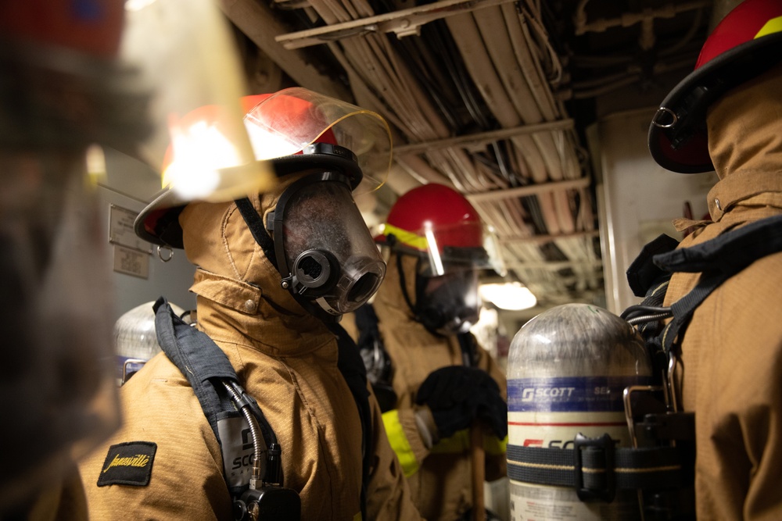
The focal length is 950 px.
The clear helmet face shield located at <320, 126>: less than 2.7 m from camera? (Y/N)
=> Y
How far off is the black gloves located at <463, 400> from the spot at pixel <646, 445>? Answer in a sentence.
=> I'd say 0.79 m.
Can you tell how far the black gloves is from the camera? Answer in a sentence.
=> It's roughly 1.70 m from the lens.
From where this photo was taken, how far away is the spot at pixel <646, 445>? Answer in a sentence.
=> That's 0.92 m.
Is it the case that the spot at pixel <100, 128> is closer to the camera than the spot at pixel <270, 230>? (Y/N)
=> Y
